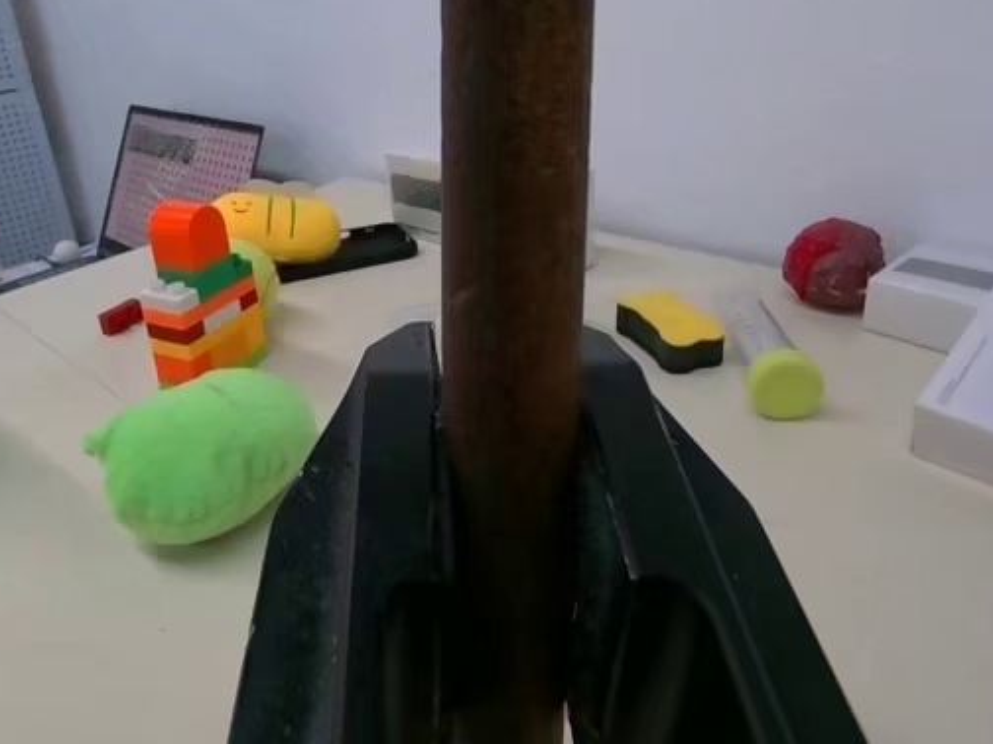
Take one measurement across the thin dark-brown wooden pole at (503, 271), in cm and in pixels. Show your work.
Actual span ≈ 1.1 cm
Opposite edges: (444, 271), (582, 271)
Span in the image = 582 - 444 = 138 px
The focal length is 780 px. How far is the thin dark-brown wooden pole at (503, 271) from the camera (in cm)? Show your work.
Distance = focal length * actual span / span in the image = 780 * 1.1 / 138 = 6.2 cm
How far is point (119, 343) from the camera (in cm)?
53.5
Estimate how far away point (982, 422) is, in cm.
33.1
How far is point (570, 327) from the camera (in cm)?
6.4
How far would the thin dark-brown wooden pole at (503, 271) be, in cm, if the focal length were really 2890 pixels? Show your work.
Distance = focal length * actual span / span in the image = 2890 * 1.1 / 138 = 23.0 cm
